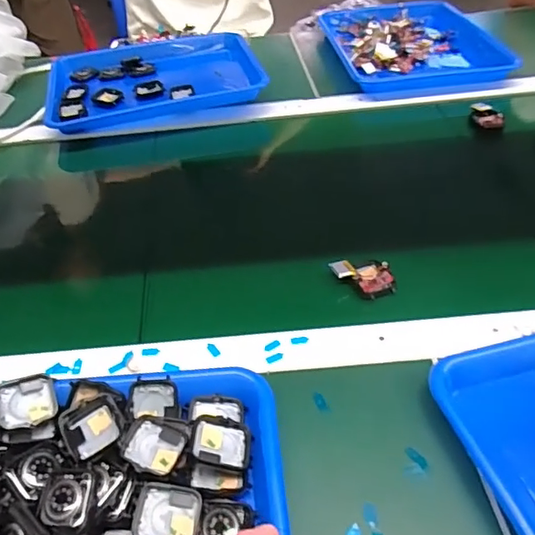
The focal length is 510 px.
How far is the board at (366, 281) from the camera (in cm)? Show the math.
Endpoints: (334, 275), (394, 277)
Physical span ≈ 5.9 cm
Span in the image = sqrt((394 - 334)^2 + (277 - 275)^2) = 60 px
Depth = focal length * physical span / span in the image = 510 * 5.9 / 60 = 50.1 cm
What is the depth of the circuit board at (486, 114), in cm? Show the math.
Endpoints: (469, 116), (504, 116)
Physical span ≈ 4.8 cm
Span in the image = 504 - 469 = 35 px
Depth = focal length * physical span / span in the image = 510 * 4.8 / 35 = 69.9 cm
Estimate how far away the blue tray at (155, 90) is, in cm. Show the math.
Endpoints: (45, 105), (262, 66)
Physical span ≈ 35.9 cm
Span in the image = sqrt((262 - 45)^2 + (105 - 66)^2) = 220 px
Depth = focal length * physical span / span in the image = 510 * 35.9 / 220 = 83.2 cm
